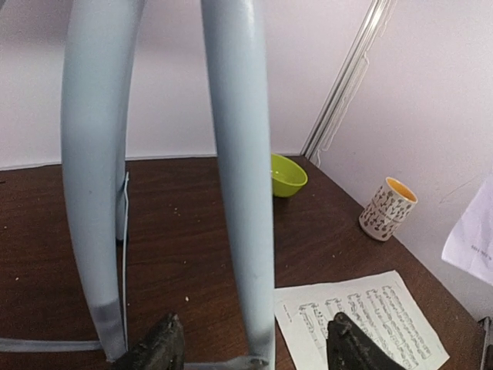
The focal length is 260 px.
(1) In the wrist camera's image, what's the vertical gap between the tripod leg at <233, 31> and the gripper's pointing direction (meters)?
Solution: 0.098 up
(2) What forward distance along the approach axis separates the fingertips from the page at <379, 302> (meters)?
Solution: 0.199
(3) How far do I need to slide sideways to line up with the small yellow-green bowl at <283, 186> (meters)?
Solution: 0.050 right
(4) Guess how far the tripod leg at <233, 31> is from the lens. [meters]
Solution: 0.045
(5) Camera view: the page at <379, 302> left or right of the gripper?
Solution: right
